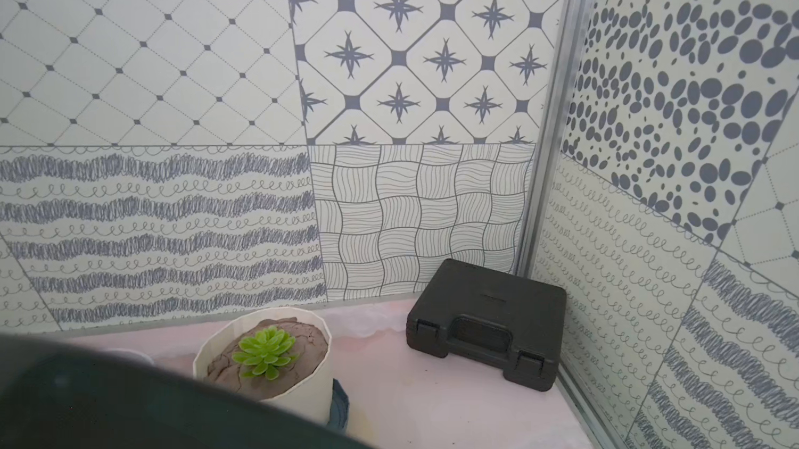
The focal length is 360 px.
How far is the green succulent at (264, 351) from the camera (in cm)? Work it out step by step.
Actual span ≈ 5.1 cm
Edge pixels: (257, 333), (276, 378)
Apparent span = √((276 - 257)² + (378 - 333)²) = 49 px
Depth = focal length × actual span / apparent span = 360 × 5.1 / 49 = 37.5 cm
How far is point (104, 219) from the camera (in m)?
0.515
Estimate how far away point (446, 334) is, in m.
0.536
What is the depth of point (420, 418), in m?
0.480
